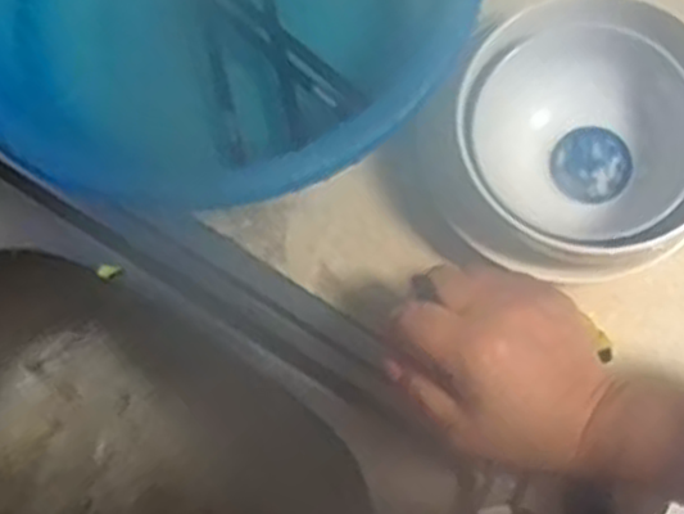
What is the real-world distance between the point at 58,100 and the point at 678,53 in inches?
14.38

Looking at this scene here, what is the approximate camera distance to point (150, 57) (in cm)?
61.7

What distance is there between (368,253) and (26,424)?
33.1 cm

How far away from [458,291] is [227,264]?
0.162m

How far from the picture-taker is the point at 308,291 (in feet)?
1.894

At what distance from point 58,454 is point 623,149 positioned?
0.483 meters

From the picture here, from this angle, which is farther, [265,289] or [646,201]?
[265,289]

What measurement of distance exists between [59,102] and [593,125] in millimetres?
318

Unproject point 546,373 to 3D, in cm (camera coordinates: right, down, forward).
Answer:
(9.9, 5.7, 45.7)

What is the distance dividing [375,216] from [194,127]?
118mm

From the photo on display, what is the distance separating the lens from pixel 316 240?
589 millimetres

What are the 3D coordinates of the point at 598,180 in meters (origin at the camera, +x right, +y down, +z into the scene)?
(0.147, -0.044, 0.529)

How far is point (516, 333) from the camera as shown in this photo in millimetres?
458

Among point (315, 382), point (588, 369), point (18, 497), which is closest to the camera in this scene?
point (588, 369)

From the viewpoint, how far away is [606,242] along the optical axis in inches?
18.62

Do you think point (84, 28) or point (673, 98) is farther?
point (84, 28)

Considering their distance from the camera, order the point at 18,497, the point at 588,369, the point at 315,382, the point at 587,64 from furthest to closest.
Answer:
the point at 18,497
the point at 315,382
the point at 587,64
the point at 588,369

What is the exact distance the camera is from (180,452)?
789 millimetres

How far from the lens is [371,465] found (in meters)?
0.571

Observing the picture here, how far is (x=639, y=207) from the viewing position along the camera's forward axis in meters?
0.488

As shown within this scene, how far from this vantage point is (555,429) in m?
0.451

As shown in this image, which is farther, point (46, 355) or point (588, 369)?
point (46, 355)

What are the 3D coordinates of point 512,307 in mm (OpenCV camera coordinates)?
(85, 25, 470)
